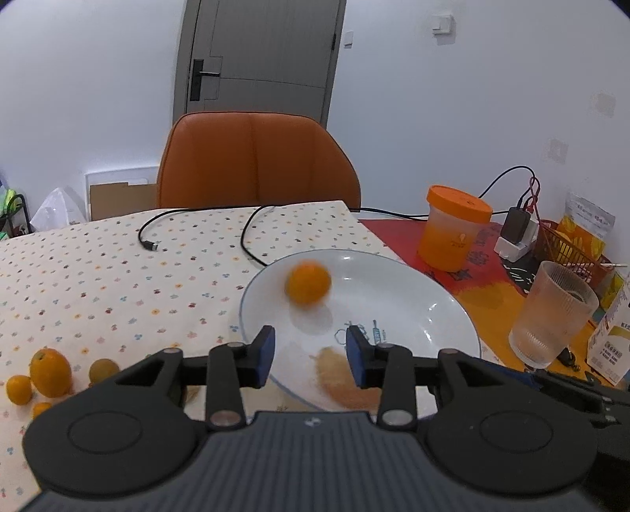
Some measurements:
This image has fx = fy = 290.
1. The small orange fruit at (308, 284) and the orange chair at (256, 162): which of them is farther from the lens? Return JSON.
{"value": "orange chair"}
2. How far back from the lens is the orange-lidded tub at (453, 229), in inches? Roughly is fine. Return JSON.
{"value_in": 15}
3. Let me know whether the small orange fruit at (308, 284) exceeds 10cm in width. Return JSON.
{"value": false}
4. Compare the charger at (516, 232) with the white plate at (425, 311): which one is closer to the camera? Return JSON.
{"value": "white plate"}
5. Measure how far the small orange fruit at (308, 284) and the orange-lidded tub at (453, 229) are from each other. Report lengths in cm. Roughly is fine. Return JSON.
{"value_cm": 24}
